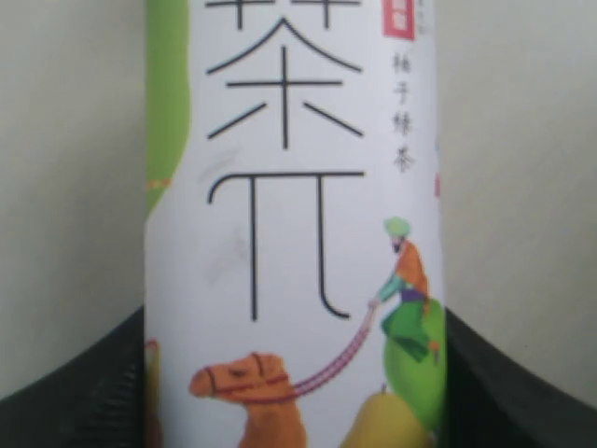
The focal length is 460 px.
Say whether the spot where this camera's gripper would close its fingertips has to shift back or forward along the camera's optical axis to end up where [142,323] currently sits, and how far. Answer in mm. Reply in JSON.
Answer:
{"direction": "back", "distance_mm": 24}

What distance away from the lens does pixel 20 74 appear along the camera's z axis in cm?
14.9

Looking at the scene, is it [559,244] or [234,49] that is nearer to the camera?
[234,49]

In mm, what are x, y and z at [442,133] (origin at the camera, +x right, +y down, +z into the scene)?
(47, -22, 150)

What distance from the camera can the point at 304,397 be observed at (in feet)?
0.252

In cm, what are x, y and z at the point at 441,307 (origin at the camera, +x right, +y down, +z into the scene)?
(2.8, 2.0, 8.9)

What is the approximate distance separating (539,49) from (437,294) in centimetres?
10.7

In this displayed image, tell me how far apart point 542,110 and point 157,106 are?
0.407 feet

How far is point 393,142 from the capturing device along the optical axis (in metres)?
0.081

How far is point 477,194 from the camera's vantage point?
14.8 centimetres

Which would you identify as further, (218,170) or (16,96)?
(16,96)

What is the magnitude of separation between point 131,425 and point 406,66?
8.2 cm

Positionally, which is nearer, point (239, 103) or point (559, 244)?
point (239, 103)

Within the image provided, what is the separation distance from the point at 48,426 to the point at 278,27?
0.069 meters

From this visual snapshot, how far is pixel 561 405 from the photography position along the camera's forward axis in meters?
0.071

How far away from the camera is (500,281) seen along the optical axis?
14.7 centimetres

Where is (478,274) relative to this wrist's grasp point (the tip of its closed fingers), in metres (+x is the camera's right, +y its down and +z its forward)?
(0.056, -0.009, 0.027)

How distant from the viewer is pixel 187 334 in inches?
3.15

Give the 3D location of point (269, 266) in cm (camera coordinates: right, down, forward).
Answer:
(-0.5, 1.1, 7.8)

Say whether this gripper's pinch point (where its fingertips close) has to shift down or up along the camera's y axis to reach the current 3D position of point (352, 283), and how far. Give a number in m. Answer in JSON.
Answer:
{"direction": "up", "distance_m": 0.018}

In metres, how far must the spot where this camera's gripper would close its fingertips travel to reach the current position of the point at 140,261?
0.059

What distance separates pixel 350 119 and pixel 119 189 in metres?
0.095

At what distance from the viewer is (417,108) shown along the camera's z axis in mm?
85

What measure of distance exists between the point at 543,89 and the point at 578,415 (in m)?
0.114

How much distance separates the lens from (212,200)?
8.0 centimetres
